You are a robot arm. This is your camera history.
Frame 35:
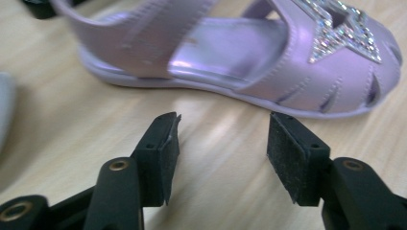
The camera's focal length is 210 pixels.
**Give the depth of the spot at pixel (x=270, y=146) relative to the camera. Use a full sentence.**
The spot at pixel (x=270, y=146) lies at roughly 10.3 cm from the camera.

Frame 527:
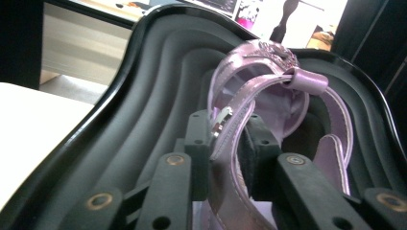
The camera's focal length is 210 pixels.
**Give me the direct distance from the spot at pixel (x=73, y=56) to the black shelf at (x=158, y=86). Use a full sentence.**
The 3D distance between the spot at pixel (x=73, y=56) and the black shelf at (x=158, y=86) comes to 142.7 cm.

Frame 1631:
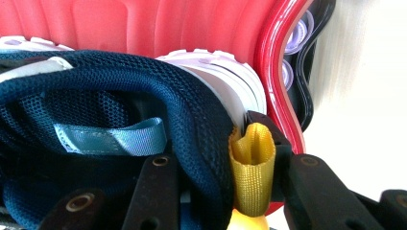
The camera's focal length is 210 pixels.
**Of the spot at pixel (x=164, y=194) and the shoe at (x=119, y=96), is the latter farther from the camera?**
Yes

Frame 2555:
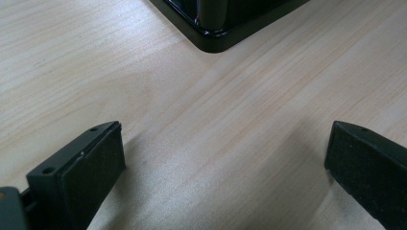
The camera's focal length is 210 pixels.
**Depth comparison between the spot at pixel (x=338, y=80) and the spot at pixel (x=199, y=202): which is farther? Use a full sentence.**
In this photo, of the spot at pixel (x=338, y=80) and the spot at pixel (x=199, y=202), the more distant one is the spot at pixel (x=338, y=80).

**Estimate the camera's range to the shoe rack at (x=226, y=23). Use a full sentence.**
Relative to the camera, the shoe rack at (x=226, y=23) sits at a depth of 11.9 cm.

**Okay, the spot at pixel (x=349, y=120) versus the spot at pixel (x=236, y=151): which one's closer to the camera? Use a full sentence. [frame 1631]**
Of the two, the spot at pixel (x=349, y=120) and the spot at pixel (x=236, y=151), the one nearest the camera is the spot at pixel (x=236, y=151).

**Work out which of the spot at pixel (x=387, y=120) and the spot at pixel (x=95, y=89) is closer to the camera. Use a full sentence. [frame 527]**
Between the spot at pixel (x=95, y=89) and the spot at pixel (x=387, y=120), the nearer to the camera turns out to be the spot at pixel (x=387, y=120).

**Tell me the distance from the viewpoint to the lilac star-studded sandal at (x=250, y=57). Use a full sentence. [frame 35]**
The camera sees the lilac star-studded sandal at (x=250, y=57) at a depth of 12.4 cm.

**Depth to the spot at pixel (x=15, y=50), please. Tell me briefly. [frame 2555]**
The spot at pixel (x=15, y=50) sits 12.5 cm from the camera.

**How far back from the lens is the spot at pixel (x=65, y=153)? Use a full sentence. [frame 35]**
Relative to the camera, the spot at pixel (x=65, y=153) sits at a depth of 11.2 cm.

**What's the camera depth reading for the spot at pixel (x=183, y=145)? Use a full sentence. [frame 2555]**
The z-distance from the camera to the spot at pixel (x=183, y=145) is 10.0 cm.

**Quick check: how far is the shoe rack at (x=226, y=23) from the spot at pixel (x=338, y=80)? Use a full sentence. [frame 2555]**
distance from the shoe rack at (x=226, y=23) to the spot at pixel (x=338, y=80) is roughly 7.2 cm

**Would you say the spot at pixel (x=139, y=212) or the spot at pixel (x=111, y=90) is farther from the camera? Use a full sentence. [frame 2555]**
Of the spot at pixel (x=139, y=212) and the spot at pixel (x=111, y=90), the more remote from the camera is the spot at pixel (x=111, y=90).

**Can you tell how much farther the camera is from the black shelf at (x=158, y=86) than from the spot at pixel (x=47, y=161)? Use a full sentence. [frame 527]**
Subtracting the depth of the spot at pixel (x=47, y=161) from that of the black shelf at (x=158, y=86) gives 6.0 cm.

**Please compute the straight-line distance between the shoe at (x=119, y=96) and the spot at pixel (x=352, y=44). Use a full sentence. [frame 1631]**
The spot at pixel (x=352, y=44) lies at a distance from the shoe at (x=119, y=96) of about 43.0 cm.

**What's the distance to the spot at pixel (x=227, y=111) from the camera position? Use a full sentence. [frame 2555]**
The z-distance from the camera to the spot at pixel (x=227, y=111) is 10.8 cm.

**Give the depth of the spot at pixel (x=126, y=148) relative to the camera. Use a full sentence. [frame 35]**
Seen from the camera, the spot at pixel (x=126, y=148) lies at a depth of 11.5 cm.

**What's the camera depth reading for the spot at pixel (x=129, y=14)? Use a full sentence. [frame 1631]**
The image puts the spot at pixel (x=129, y=14) at a depth of 12.5 cm.

